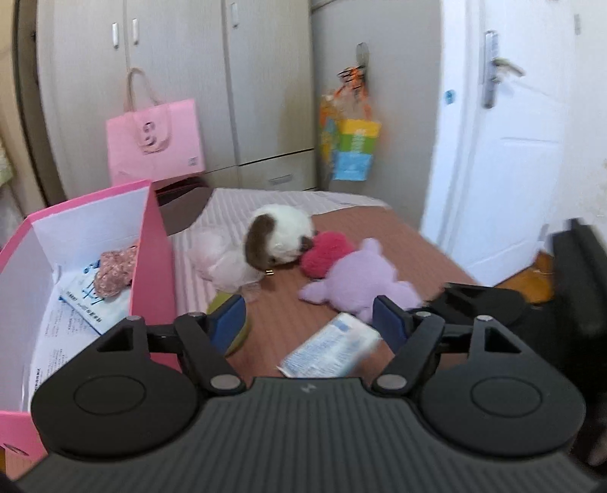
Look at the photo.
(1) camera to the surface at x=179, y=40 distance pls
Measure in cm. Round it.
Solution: 72 centimetres.
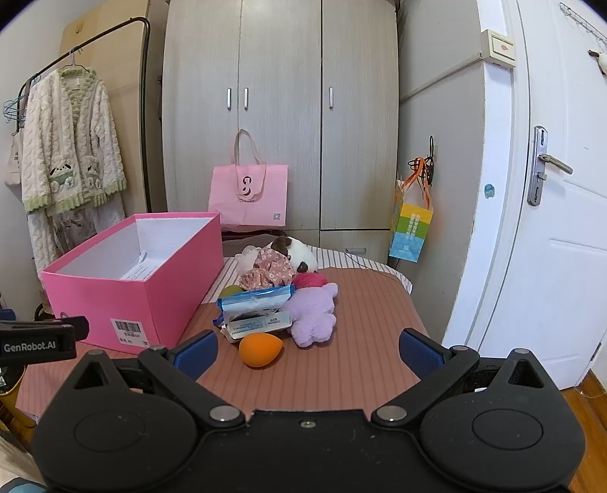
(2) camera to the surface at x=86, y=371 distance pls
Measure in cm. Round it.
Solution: 6 centimetres.
